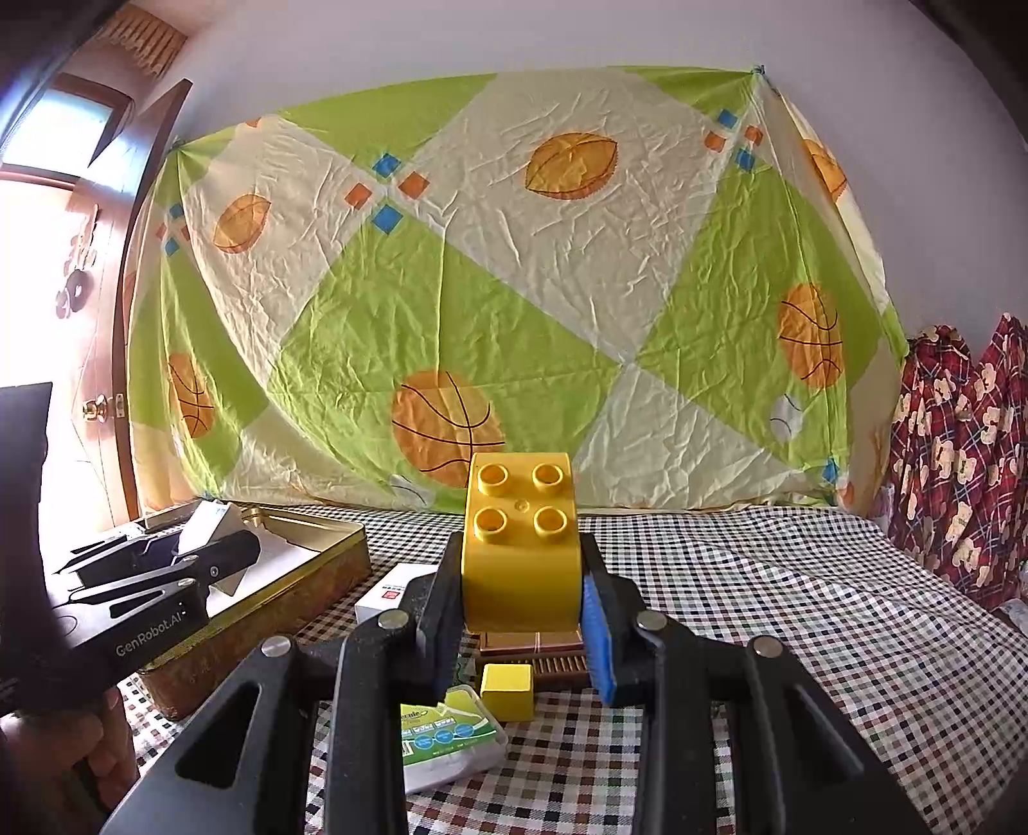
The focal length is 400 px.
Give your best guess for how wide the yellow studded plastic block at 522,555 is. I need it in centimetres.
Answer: 3.0 centimetres
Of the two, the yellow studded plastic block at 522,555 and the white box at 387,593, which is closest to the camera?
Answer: the yellow studded plastic block
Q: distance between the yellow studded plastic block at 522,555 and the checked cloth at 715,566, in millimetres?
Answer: 352 millimetres
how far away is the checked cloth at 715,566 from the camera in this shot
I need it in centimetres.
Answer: 36.5 centimetres
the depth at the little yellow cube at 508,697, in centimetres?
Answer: 18.6 centimetres
